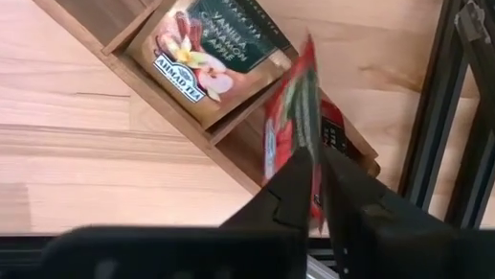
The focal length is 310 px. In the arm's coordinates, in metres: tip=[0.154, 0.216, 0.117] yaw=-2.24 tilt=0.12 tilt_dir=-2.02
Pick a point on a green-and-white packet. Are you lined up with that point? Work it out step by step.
Green-and-white packet: pixel (213, 42)
Where the gripper would land: (283, 74)
Error right in the picture: about -0.042 m
Error up in the picture: about 0.033 m
Picture right, in the arm's axes = (cos(yaw), sin(yaw)) = (cos(-2.24), sin(-2.24)) = (-0.620, -0.784)
Picture up, in the arm's axes = (-sin(yaw), cos(yaw)) = (0.784, -0.620)
Move = error right * picture right + error up * picture up = -0.042 * (-0.620, -0.784) + 0.033 * (0.784, -0.620) = (0.052, 0.012) m
Goal = tip + move = (0.154, 0.216) + (0.052, 0.012) = (0.206, 0.228) m
Distance to move = sqrt(0.052^2 + 0.012^2) = 0.053 m
Lined up (within 0.02 m)? 0.053 >= 0.02, so no
